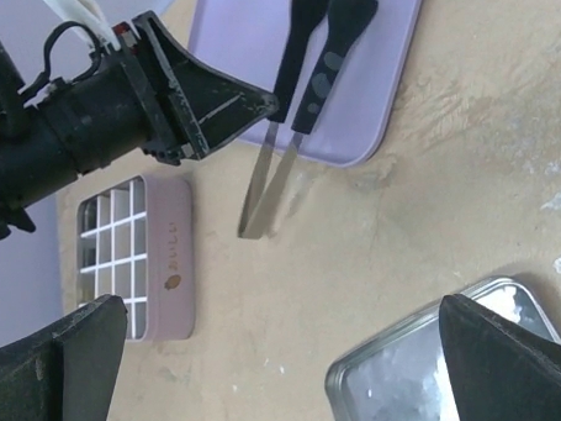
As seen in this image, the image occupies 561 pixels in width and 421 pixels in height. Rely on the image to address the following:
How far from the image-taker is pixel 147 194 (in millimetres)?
574

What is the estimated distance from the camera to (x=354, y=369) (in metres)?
0.413

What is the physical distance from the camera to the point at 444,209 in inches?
14.85

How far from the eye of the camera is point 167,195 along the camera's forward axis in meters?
0.590

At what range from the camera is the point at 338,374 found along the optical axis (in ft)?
1.381

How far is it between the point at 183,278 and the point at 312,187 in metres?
0.196

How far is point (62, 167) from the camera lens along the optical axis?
34.4 centimetres

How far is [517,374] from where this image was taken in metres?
0.098

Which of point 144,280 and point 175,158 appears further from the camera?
point 144,280

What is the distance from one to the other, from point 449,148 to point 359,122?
0.085 meters

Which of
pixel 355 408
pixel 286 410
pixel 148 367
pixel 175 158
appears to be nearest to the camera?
pixel 175 158

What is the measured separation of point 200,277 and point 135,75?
0.931 ft

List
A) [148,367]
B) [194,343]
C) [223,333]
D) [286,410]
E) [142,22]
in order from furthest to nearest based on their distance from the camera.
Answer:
[148,367], [194,343], [223,333], [286,410], [142,22]

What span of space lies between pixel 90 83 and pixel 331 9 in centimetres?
21.3

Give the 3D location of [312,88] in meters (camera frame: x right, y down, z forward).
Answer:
(0.026, -0.099, 0.444)

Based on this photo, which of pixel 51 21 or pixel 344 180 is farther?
pixel 51 21

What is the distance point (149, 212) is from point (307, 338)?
225 mm

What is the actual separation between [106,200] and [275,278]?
27.9 centimetres

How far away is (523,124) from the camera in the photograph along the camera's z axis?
343 mm

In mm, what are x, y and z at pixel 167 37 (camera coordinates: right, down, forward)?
(-73, -111, 356)

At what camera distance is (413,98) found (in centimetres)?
40.8

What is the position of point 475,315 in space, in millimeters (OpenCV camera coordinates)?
(45, 24, 122)
